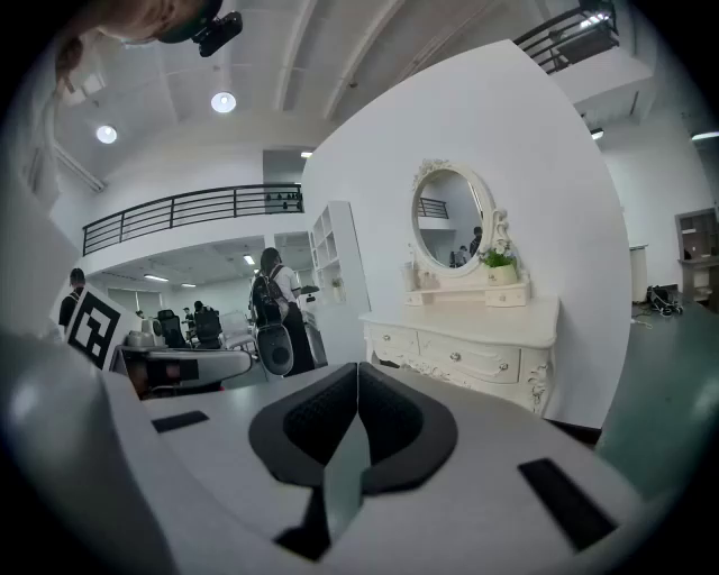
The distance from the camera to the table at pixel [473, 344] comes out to 44.4 cm.
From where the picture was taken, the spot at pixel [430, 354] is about 62.9 cm away.
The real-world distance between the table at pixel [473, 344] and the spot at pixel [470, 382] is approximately 14.5 cm.
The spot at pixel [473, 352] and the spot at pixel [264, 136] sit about 616.7 cm from each other.
